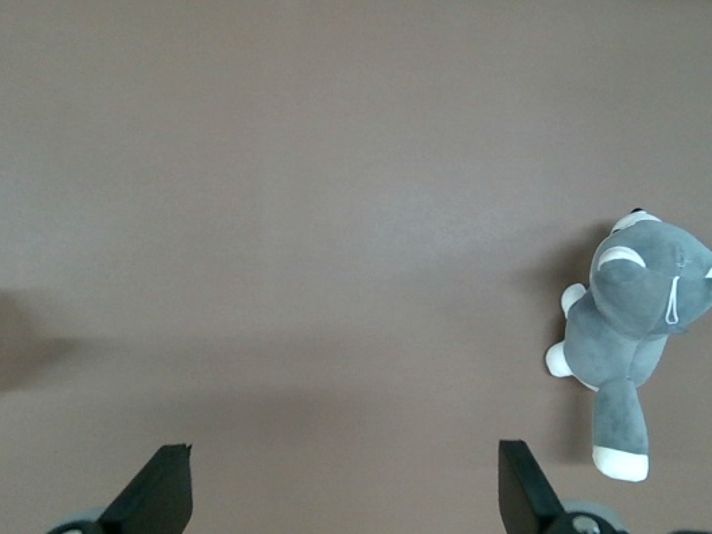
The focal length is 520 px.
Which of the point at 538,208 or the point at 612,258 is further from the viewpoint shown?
the point at 538,208

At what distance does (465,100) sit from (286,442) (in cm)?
46.3

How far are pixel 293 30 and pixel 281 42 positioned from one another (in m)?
0.02

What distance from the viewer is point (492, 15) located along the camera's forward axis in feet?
2.04

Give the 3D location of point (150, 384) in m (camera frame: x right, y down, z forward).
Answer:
(-0.243, 0.140, 0.629)

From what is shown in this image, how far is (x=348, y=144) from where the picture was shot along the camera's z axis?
624 millimetres

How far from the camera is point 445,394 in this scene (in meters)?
0.62

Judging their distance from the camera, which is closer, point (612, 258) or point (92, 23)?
point (612, 258)

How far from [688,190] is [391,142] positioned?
1.205 feet

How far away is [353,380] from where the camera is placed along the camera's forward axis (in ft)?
2.05

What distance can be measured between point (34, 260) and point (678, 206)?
0.78 m

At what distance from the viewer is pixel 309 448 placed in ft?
2.05

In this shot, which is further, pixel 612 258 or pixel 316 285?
pixel 316 285

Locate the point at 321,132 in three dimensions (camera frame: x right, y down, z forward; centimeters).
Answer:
(-4.1, -16.1, 62.5)

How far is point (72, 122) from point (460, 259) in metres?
0.49

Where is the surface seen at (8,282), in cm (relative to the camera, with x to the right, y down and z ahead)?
(-41.2, 1.8, 63.3)

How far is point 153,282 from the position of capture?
62.9cm

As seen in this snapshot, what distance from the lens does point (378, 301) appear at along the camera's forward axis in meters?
0.62

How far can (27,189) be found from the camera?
63.3 centimetres

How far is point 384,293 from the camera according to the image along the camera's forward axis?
2.045 feet

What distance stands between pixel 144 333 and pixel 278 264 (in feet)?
0.58
